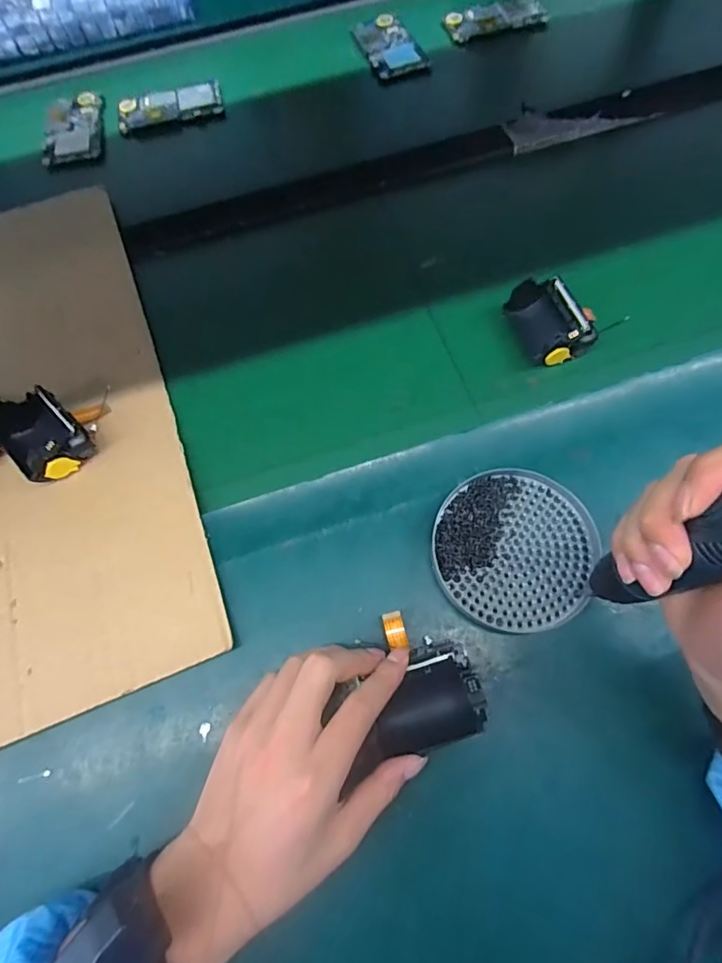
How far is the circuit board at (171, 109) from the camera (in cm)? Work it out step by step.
Edge pixels: (117, 118), (222, 97)
Physical size ≈ 12.7 cm
Size in the image = √((222 - 117)² + (118 - 97)²) = 107 px
Focal length ≈ 490 px
Depth = focal length × physical size / size in the image = 490 × 12.7 / 107 = 58.2 cm
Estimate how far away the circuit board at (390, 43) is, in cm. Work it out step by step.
Edge pixels: (378, 15), (414, 74)
Physical size ≈ 8.4 cm
Size in the image = √((414 - 378)² + (74 - 15)²) = 69 px
Depth = focal length × physical size / size in the image = 490 × 8.4 / 69 = 59.7 cm
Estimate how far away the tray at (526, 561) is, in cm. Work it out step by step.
Edge pixels: (431, 551), (601, 551)
Physical size ≈ 12.2 cm
Size in the image = 601 - 431 = 170 px
Depth = focal length × physical size / size in the image = 490 × 12.2 / 170 = 35.2 cm
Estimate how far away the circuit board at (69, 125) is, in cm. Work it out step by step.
Edge pixels: (80, 93), (80, 163)
Physical size ≈ 8.2 cm
Size in the image = 163 - 93 = 70 px
Depth = focal length × physical size / size in the image = 490 × 8.2 / 70 = 57.4 cm
